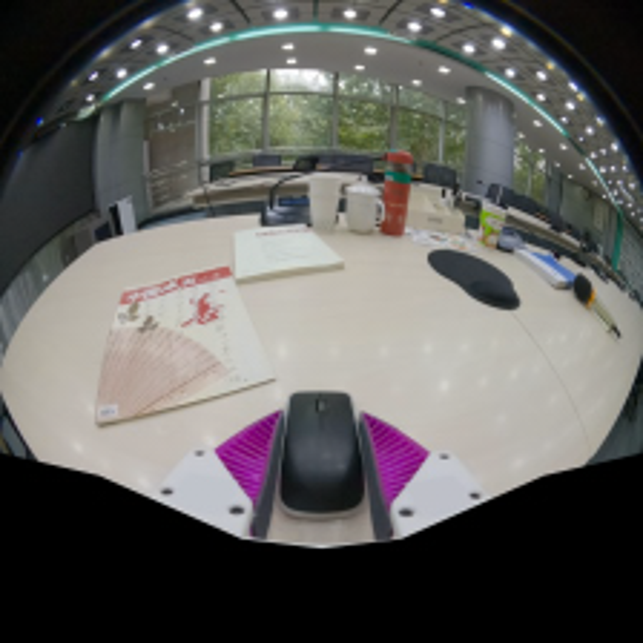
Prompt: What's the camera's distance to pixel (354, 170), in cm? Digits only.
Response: 240

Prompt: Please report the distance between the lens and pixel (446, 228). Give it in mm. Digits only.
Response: 676

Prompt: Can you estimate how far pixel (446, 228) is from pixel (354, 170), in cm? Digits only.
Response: 220

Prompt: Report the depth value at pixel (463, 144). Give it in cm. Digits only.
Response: 409

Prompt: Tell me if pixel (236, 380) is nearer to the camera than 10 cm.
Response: no

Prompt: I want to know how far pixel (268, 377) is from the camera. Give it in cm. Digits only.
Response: 23

